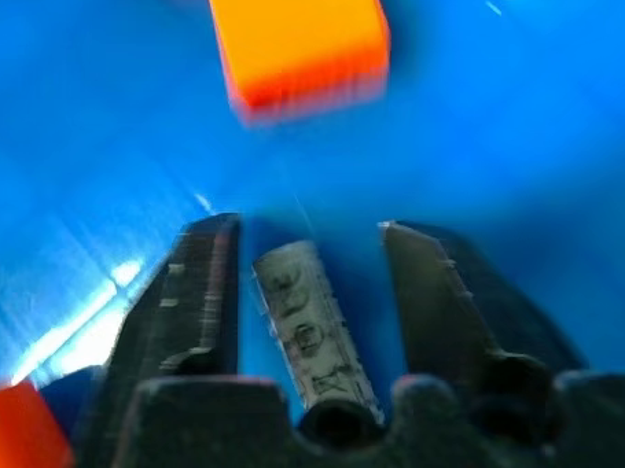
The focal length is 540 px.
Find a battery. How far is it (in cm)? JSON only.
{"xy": [308, 325], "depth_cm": 10.9}
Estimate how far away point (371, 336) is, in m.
0.11
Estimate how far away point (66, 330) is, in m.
0.12
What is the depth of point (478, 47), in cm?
11.4
